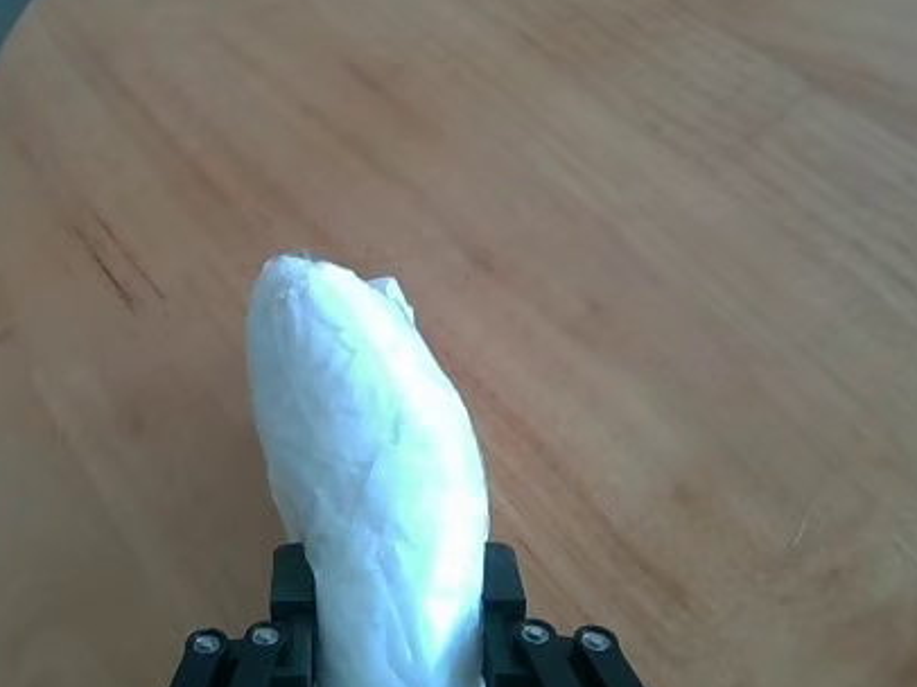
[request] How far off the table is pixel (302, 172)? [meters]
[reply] approx. 0.000 meters
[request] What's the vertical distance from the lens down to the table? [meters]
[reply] approx. 0.206 meters
